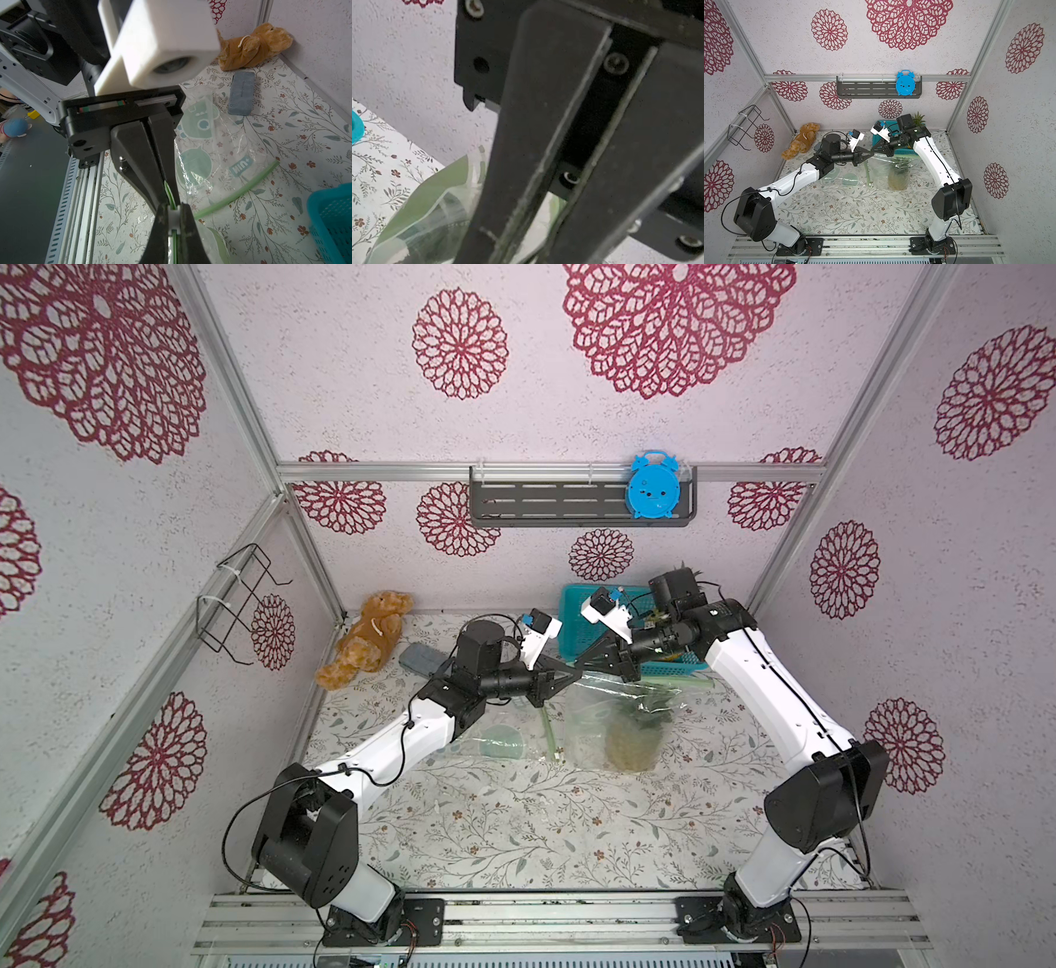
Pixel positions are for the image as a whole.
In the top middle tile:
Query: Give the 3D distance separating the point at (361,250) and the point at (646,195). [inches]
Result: About 16.3 in.
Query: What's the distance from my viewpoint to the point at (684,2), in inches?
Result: About 3.8 in.
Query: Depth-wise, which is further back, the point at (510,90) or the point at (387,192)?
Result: The point at (387,192).
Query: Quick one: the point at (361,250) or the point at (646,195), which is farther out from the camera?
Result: The point at (361,250).
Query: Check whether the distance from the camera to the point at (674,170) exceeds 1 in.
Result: Yes.
